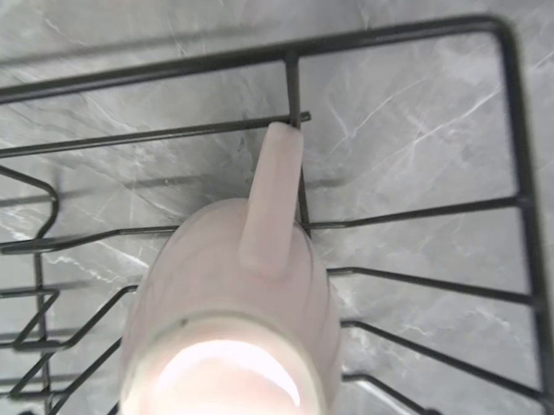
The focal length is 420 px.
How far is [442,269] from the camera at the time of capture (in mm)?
240

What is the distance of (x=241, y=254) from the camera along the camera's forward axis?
4.62 inches

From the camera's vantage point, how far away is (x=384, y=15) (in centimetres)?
23.8

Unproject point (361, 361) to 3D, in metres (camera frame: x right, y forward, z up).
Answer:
(0.045, 0.239, -0.079)

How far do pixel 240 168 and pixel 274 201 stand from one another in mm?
112

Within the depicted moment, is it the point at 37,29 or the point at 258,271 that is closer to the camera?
the point at 258,271

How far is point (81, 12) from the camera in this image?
0.23 meters

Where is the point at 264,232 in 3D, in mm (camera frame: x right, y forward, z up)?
(-4, 120, -7)

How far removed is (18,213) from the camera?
23.3 centimetres

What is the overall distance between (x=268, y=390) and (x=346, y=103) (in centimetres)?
17.0

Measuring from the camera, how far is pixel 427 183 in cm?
23.9

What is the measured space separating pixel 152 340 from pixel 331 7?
20.2 cm

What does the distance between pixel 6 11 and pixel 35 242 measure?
0.14 meters

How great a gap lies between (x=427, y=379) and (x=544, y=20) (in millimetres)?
192

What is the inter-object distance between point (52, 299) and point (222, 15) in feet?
0.61

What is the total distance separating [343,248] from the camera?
0.24m

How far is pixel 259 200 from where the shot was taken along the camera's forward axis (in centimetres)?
12.8

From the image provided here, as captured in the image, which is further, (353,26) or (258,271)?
(353,26)

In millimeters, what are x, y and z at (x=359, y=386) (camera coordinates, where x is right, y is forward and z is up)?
(44, 239, -92)

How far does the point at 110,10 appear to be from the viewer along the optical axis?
0.769 feet
